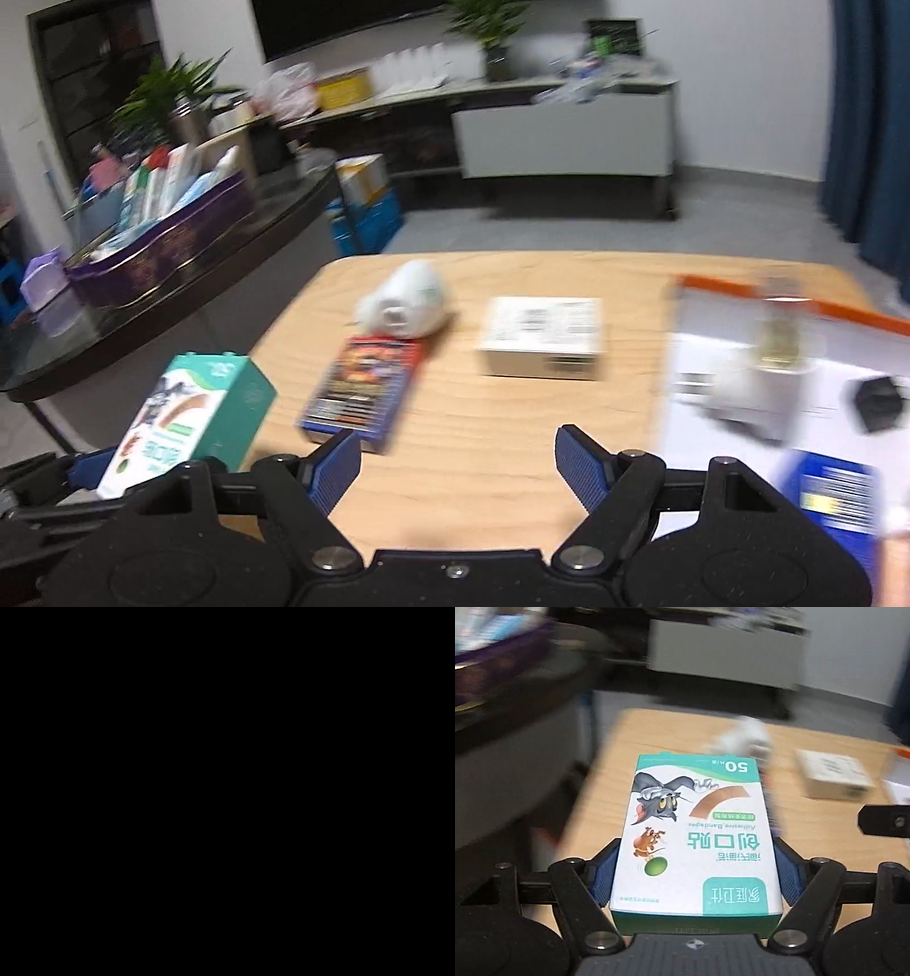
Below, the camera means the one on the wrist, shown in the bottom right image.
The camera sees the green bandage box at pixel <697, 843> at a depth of 13.6 cm.
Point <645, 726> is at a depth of 41.9 cm.
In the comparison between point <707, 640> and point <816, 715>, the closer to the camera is point <707, 640>.
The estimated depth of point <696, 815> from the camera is 14.7 cm.
